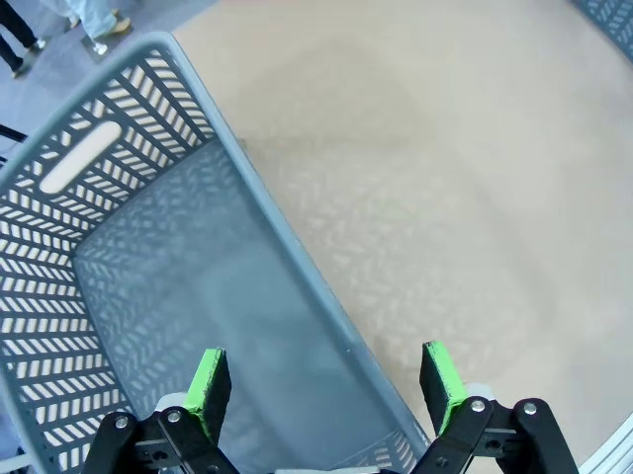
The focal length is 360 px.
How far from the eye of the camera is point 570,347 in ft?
0.731

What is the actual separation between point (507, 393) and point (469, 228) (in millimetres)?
132

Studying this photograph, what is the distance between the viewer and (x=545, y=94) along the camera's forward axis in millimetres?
261

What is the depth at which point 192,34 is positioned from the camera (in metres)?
0.330

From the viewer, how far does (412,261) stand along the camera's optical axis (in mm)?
256

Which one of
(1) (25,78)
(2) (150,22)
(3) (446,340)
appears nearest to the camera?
(3) (446,340)

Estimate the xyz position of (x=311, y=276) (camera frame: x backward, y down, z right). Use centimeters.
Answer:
(-13.7, 1.5, -0.1)

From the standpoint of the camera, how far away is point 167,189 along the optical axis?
0.958 ft

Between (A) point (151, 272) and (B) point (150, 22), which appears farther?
(B) point (150, 22)

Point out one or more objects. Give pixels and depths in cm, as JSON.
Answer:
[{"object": "grey lattice basket", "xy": [49, 248], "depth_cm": 26.7}]

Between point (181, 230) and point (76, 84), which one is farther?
point (76, 84)

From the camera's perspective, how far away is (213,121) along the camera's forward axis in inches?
6.09

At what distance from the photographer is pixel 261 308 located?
0.262 meters

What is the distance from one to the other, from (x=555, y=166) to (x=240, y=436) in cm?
33.9

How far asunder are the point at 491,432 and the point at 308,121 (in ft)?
0.860

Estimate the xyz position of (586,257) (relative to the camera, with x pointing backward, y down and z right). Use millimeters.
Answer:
(-233, 15, 223)

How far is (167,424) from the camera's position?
85 millimetres

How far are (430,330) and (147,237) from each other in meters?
0.242
